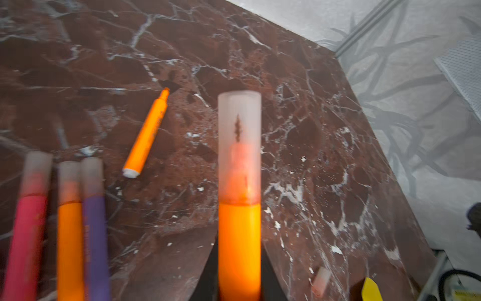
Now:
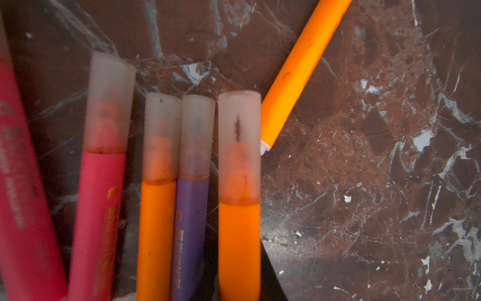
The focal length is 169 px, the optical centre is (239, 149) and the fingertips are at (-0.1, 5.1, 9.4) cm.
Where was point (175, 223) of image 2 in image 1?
[83, 223]
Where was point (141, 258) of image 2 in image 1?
[60, 246]
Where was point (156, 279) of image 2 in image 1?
[72, 258]
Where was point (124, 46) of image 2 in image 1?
[44, 147]
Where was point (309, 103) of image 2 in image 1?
[160, 149]
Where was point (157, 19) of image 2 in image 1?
[64, 133]
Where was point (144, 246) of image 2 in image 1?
[61, 238]
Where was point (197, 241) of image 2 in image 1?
[99, 230]
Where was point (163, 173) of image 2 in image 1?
[72, 198]
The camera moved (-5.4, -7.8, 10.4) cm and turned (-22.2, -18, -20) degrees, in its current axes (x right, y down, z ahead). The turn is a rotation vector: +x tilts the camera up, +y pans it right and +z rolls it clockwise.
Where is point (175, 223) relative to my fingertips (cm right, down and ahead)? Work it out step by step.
In image 1: (83, 223)
Lens distortion: small
With the camera's turn undone = (83, 223) rotated by (22.2, 18, 20) degrees = (162, 111)
Disparity in y = 111 − 223 = -112 px
Pixels from centre = 111 − 149 = -38 px
Depth = (focal length × move down − pixels from centre × move ahead) ÷ disparity = (169 × (-7.8) − (-38) × 10.4) ÷ (-112) = (-1318.2 − (-395.2)) ÷ (-112) = -923 ÷ (-112) = 8.2 cm
Right of the camera ≈ -3.1 cm
Down from the camera ≈ 3.4 cm
Offset = (right, down, depth) − fingertips = (-3.1, 3.4, 8.2) − (-0.1, 5.1, 9.4) = (-3.0, -1.7, -1.2) cm
Would the fingertips close on that exact spot? no
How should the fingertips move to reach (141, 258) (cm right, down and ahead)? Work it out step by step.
In image 1: (60, 246)
Lens distortion: small
With the camera's turn undone = (60, 246) rotated by (22.2, 18, 20) degrees = (147, 121)
Disparity in y = 121 − 258 = -137 px
Pixels from centre = 121 − 149 = -28 px
Depth = (focal length × move down − pixels from centre × move ahead) ÷ disparity = (169 × (-7.8) − (-28) × 10.4) ÷ (-137) = (-1318.2 − (-291.2)) ÷ (-137) = -1027 ÷ (-137) = 7.5 cm
Right of the camera ≈ -4.4 cm
Down from the camera ≈ 4.5 cm
Offset = (right, down, depth) − fingertips = (-4.4, 4.5, 7.5) − (-0.1, 5.1, 9.4) = (-4.3, -0.6, -1.9) cm
Would the fingertips close on that exact spot? maybe
